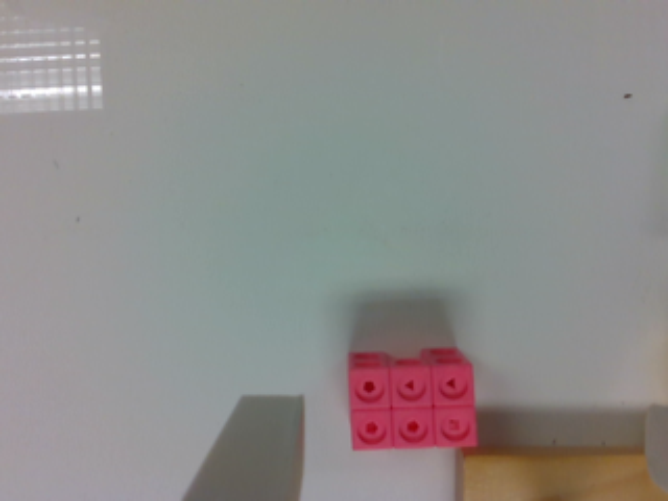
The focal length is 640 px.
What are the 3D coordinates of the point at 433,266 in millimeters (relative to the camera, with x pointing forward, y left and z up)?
(335, -51, -9)

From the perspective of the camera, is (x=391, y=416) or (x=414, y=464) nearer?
(x=391, y=416)

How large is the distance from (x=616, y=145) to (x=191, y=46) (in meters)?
0.225

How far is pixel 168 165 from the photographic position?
0.333 meters

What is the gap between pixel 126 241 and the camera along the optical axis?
33.5cm

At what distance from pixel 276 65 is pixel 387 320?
144 millimetres

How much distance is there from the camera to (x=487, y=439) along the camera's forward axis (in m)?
0.339

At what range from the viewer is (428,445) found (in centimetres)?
30.1

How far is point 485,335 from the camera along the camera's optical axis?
0.337 metres

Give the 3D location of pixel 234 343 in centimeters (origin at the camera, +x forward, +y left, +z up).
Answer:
(33.7, 5.3, -5.0)

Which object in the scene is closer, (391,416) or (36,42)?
(391,416)

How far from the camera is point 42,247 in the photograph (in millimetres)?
335

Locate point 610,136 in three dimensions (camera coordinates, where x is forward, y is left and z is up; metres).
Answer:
(0.332, -0.141, 0.058)

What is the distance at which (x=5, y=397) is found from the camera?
0.339m

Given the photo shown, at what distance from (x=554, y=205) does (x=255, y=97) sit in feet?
0.540

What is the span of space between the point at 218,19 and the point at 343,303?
0.160 metres

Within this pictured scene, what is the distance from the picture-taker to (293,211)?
0.334 metres

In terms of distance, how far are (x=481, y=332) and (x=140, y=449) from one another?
189mm

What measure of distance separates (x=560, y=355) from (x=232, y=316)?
0.173 m

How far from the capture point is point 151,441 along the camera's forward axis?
1.115 feet
